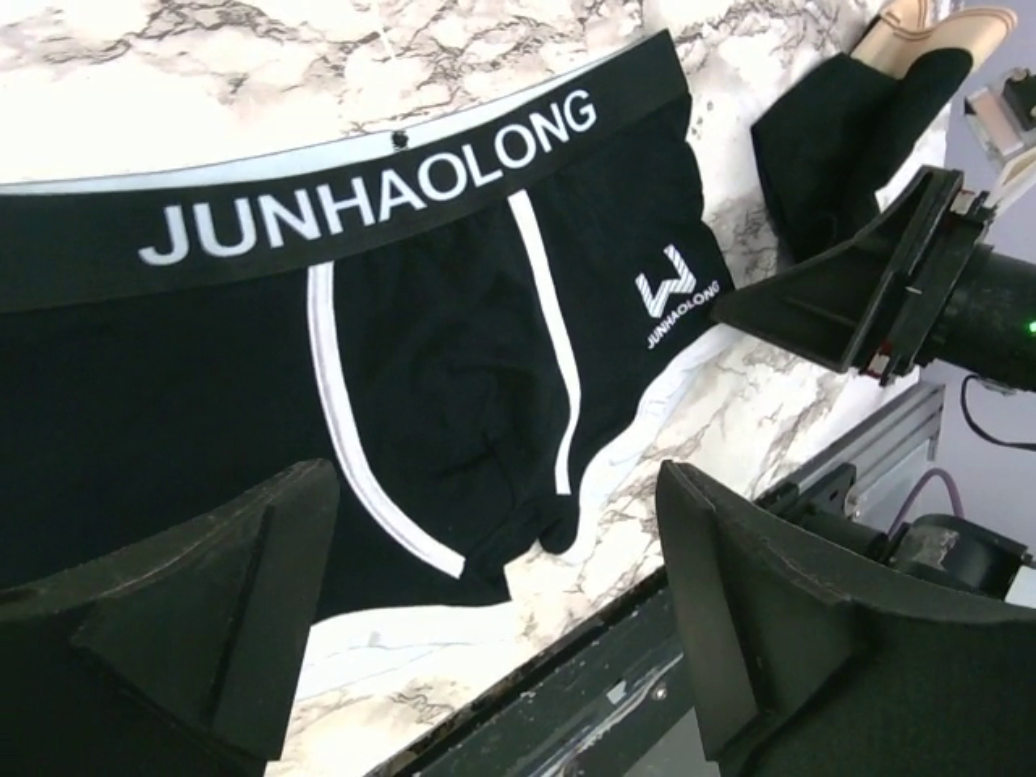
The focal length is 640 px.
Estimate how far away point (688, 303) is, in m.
0.36
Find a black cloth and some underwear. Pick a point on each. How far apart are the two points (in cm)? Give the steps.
Black cloth: at (839, 133), depth: about 41.4 cm
Underwear: at (441, 306), depth: about 25.3 cm
Difference in the image plane: about 27.7 cm
Depth difference = 41.4 - 25.3 = 16.1 cm
Distance = sqrt(difference in the image plane^2 + depth difference^2) = sqrt(27.7^2 + 16.1^2) = 32.0 cm
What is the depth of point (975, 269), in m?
0.30
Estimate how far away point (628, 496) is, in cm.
37.4
